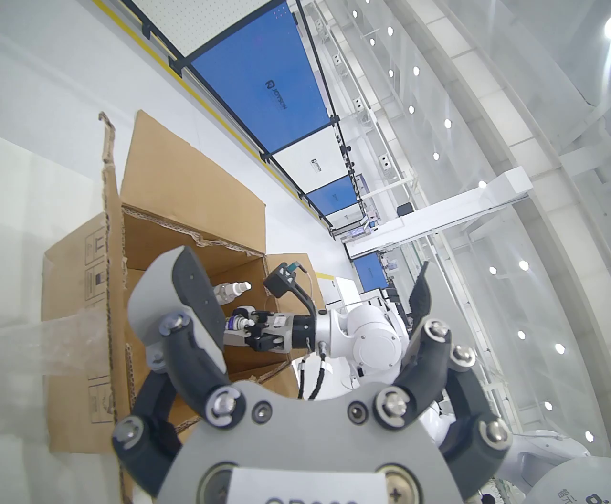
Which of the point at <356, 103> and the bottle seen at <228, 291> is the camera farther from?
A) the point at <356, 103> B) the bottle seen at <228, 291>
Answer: A) the point at <356, 103>
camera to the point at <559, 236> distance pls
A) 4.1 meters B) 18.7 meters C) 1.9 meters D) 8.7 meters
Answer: A) 4.1 meters
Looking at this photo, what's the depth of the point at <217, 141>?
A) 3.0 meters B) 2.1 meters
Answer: B) 2.1 meters
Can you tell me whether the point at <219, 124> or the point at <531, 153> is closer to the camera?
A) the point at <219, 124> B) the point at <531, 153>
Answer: A) the point at <219, 124>
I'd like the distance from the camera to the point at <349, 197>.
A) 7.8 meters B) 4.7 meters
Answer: B) 4.7 meters
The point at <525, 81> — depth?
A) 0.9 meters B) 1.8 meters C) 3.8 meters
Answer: C) 3.8 meters
